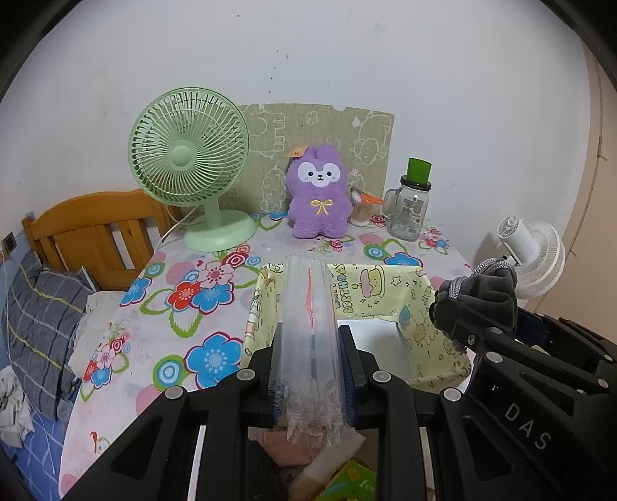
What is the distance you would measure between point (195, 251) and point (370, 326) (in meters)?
0.37

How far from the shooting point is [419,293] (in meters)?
0.26

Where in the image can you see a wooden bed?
(93,235)

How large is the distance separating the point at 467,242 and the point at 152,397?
93.2 cm

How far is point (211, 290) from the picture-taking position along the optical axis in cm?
36.7

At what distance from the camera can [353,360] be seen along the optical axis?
85mm

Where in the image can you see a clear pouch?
(311, 332)

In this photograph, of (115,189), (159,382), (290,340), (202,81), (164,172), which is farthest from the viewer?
(115,189)

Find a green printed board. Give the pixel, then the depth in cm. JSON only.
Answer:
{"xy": [370, 139], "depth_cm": 51.0}

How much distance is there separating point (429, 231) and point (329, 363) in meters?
0.59

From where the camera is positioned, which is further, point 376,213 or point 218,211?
point 376,213

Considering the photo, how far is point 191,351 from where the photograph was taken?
0.27 meters

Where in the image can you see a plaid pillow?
(39, 320)

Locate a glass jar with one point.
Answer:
(409, 210)

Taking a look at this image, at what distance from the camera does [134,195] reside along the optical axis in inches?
19.47

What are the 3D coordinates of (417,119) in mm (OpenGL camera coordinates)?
(270, 383, -472)

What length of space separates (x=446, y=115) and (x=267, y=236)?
57.2cm

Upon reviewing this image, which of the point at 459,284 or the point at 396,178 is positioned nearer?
the point at 459,284

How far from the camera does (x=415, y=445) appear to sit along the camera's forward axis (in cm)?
4.4

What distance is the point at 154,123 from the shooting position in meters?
0.26

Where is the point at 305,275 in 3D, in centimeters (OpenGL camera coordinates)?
(-0.3, -0.3, -12.8)

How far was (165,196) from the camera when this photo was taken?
0.35 meters

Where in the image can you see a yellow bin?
(436, 332)
